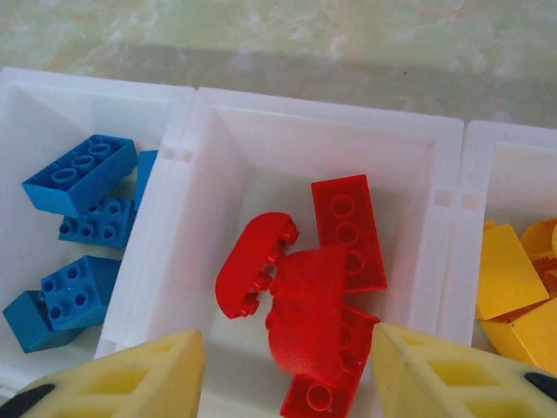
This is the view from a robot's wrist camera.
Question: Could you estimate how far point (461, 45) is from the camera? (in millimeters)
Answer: I'd estimate 230 millimeters.

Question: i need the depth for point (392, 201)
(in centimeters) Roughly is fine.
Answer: 20 centimeters or so.

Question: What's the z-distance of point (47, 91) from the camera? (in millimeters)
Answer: Close to 184 millimeters.

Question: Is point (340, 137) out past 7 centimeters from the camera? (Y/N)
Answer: Y.

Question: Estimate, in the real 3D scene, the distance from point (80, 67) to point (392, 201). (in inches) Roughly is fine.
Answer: Somewhere around 11 inches.

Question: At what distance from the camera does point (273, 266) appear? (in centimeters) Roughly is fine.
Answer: Its depth is about 19 centimeters.

